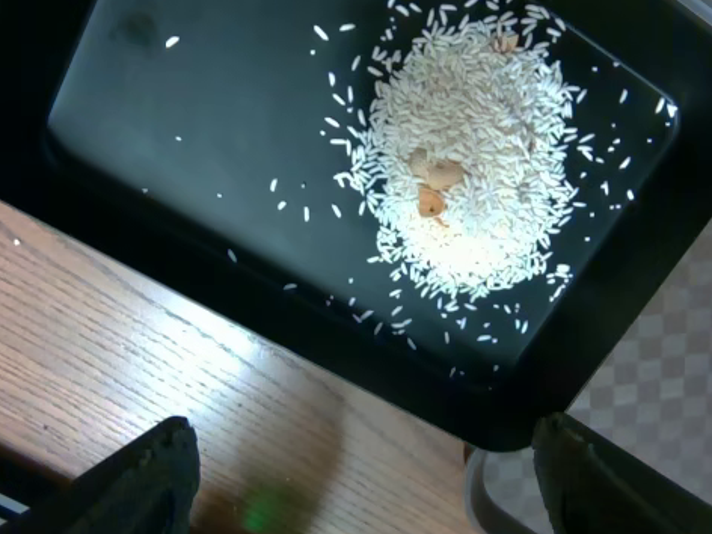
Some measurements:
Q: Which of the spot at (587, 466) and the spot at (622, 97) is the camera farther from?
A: Between the spot at (622, 97) and the spot at (587, 466), the one that lies farther from the camera is the spot at (622, 97).
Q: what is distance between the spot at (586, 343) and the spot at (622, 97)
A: From the spot at (586, 343) to the spot at (622, 97) it is 11.1 centimetres.
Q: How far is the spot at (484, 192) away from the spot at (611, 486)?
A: The straight-line distance between the spot at (484, 192) and the spot at (611, 486) is 16.3 centimetres.
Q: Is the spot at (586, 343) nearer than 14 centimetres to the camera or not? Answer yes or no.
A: No
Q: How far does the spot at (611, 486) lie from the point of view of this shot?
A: The spot at (611, 486) sits 6.9 centimetres from the camera.
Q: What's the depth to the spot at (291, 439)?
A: The scene depth at the spot at (291, 439) is 26.1 centimetres.
